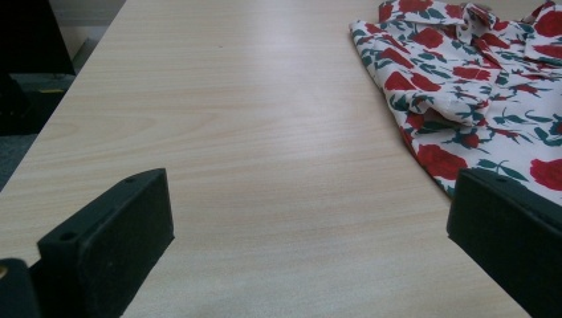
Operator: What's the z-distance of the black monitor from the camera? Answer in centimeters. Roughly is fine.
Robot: about 103 cm
